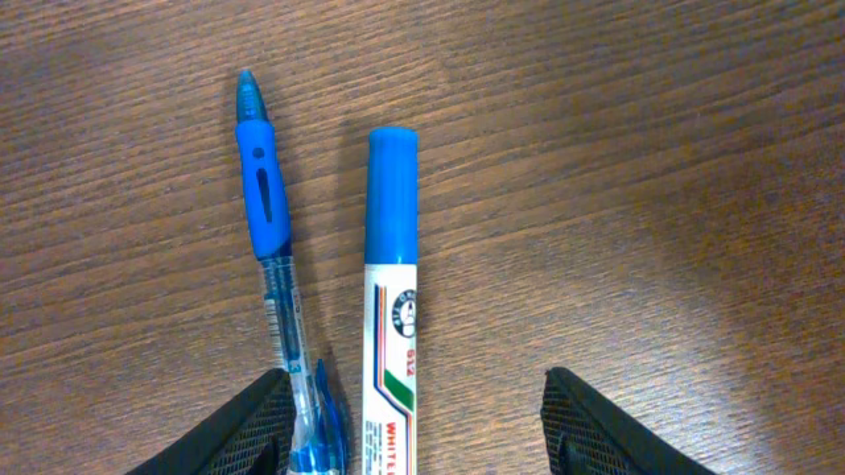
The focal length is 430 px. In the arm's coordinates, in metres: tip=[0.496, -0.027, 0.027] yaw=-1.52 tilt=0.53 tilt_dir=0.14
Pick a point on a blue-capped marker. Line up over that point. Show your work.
Blue-capped marker: at (388, 428)
Going straight down, the gripper lands at: (426, 356)
Offset right in the image ~ -0.009 m
Offset up in the image ~ -0.016 m
Image right, in the arm's axes = (cos(yaw), sin(yaw)) = (cos(-1.52), sin(-1.52)) = (0.051, -0.999)
Image up, in the arm's axes = (-sin(yaw), cos(yaw)) = (0.999, 0.051)
Move = offset right * image right + offset up * image up = -0.009 * (0.051, -0.999) + (-0.016) * (0.999, 0.051) = (-0.016, 0.008) m
Target = tip + move = (0.496, -0.027) + (-0.016, 0.008) = (0.480, -0.019) m
Distance to move = sqrt((-0.016)**2 + 0.008**2) = 0.018 m
Already lined up (within 0.02 m)? 0.018 < 0.02, so yes
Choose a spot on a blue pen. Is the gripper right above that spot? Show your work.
Blue pen: at (318, 447)
Going straight down, the gripper lands at: (426, 356)
Offset right in the image ~ -0.030 m
Offset up in the image ~ -0.024 m
Image right, in the arm's axes = (cos(yaw), sin(yaw)) = (cos(-1.52), sin(-1.52)) = (0.051, -0.999)
Image up, in the arm's axes = (-sin(yaw), cos(yaw)) = (0.999, 0.051)
Move = offset right * image right + offset up * image up = -0.030 * (0.051, -0.999) + (-0.024) * (0.999, 0.051) = (-0.026, 0.029) m
Target = tip + move = (0.496, -0.027) + (-0.026, 0.029) = (0.470, 0.002) m
Distance to move = sqrt((-0.026)**2 + 0.029**2) = 0.039 m
Lined up (within 0.02 m)? 0.039 >= 0.02, so no
